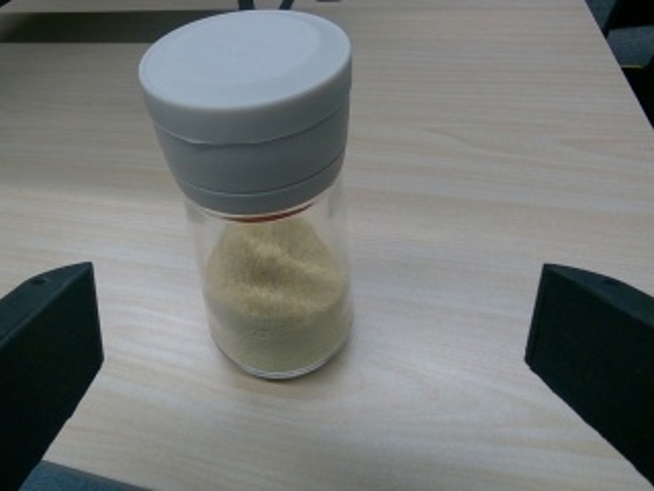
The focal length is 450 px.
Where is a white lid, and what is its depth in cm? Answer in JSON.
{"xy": [246, 72], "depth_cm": 10.9}
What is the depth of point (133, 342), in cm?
21.6
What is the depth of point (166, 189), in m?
0.292
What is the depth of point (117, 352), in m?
0.213
